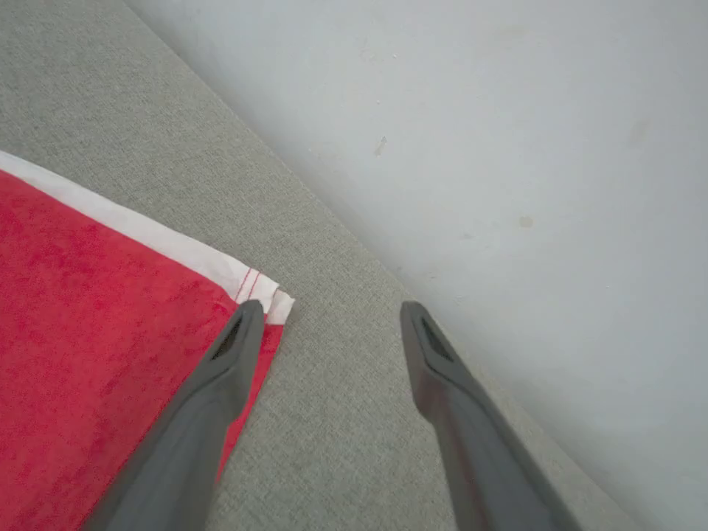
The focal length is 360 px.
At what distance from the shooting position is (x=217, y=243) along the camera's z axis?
20.4cm

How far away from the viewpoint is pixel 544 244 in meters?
0.26

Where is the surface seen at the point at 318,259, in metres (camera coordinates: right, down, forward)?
(-0.023, -0.004, 0.236)

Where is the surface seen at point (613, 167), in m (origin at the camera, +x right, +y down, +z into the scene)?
(0.143, -0.054, 0.204)

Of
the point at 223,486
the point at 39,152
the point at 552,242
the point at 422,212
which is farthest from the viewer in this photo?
the point at 422,212

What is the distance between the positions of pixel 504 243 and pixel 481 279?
0.04 metres

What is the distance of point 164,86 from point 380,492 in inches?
11.24

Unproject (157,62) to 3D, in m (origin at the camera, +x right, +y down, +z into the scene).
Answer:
(-0.141, -0.147, 0.249)

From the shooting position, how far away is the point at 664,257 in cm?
21.8

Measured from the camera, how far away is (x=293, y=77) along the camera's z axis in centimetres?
29.1

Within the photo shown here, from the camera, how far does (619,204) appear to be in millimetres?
215

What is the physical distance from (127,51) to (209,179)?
0.12 m

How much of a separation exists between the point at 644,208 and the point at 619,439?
237 mm

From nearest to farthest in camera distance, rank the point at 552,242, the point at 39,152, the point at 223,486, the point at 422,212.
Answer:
the point at 223,486, the point at 39,152, the point at 552,242, the point at 422,212

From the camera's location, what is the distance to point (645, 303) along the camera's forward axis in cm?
24.1

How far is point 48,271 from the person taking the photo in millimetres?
154

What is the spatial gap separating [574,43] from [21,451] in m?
0.30

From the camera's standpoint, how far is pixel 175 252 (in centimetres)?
18.7

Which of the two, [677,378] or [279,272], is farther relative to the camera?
[677,378]

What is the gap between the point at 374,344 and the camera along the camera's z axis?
0.740 ft

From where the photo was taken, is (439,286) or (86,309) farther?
(439,286)

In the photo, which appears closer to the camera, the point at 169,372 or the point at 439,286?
the point at 169,372

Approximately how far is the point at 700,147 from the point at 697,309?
0.10 metres
